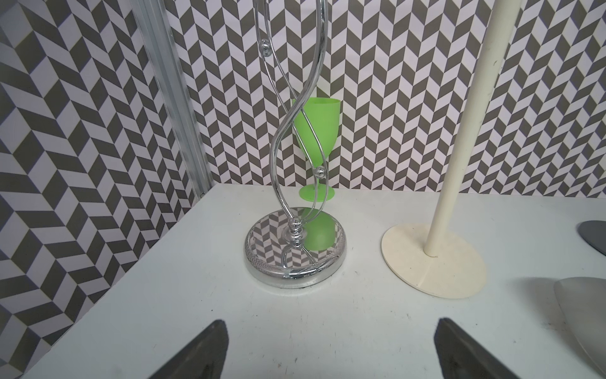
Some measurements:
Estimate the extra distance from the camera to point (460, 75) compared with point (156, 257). 4.4 in
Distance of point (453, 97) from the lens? 17.6 in
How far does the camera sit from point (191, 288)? 11.3 in
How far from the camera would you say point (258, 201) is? 17.0 in
